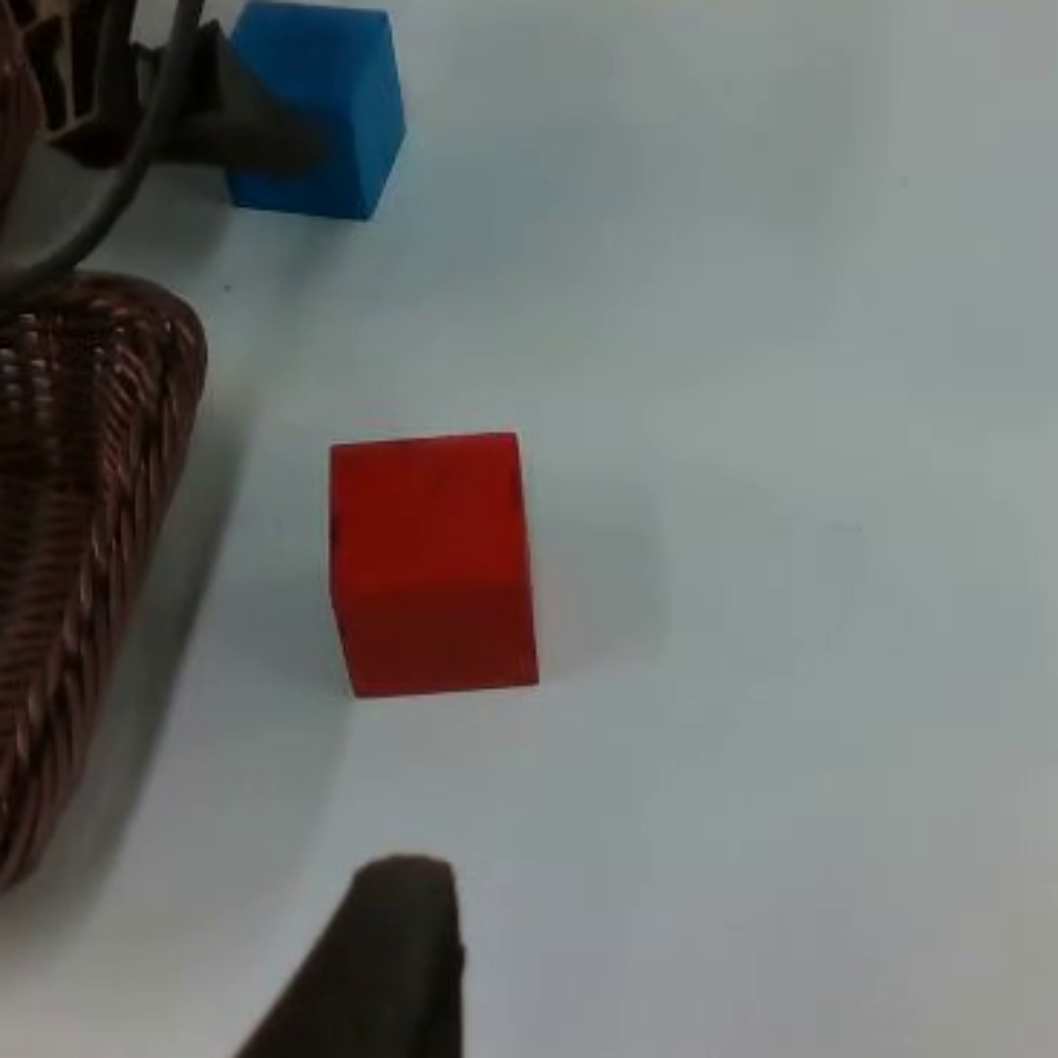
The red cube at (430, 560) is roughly 5.0 centimeters across.
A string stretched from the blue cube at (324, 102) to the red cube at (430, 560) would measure 18.9 centimeters.
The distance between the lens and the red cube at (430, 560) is 43.3 centimeters.
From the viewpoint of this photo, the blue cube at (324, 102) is 55.4 centimeters away.
